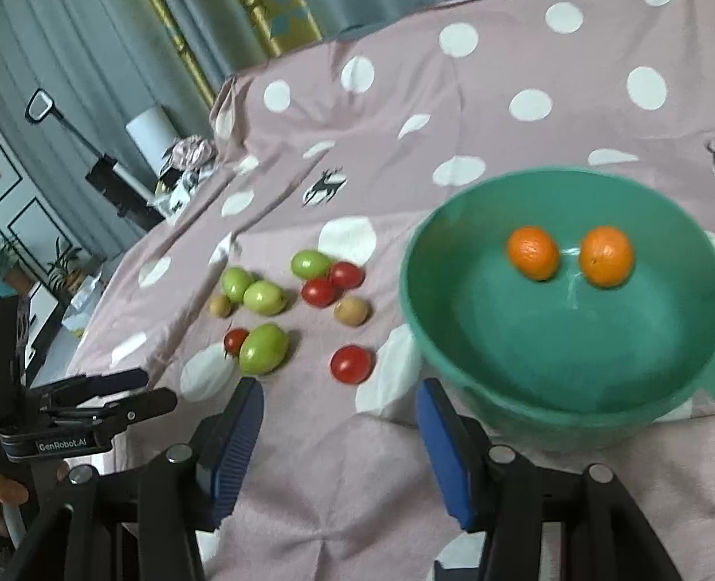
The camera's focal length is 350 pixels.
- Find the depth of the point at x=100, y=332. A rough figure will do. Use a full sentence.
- The estimated depth of the point at x=100, y=332 from the camera is 470mm.
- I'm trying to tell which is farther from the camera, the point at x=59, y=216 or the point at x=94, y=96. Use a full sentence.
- Of the pair the point at x=59, y=216 and the point at x=94, y=96, the one farther out is the point at x=59, y=216.
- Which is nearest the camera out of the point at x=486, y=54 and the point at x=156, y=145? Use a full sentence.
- Weighing the point at x=486, y=54 against the point at x=156, y=145 for camera distance, the nearer is the point at x=486, y=54.
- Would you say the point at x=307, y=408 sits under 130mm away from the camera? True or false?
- False
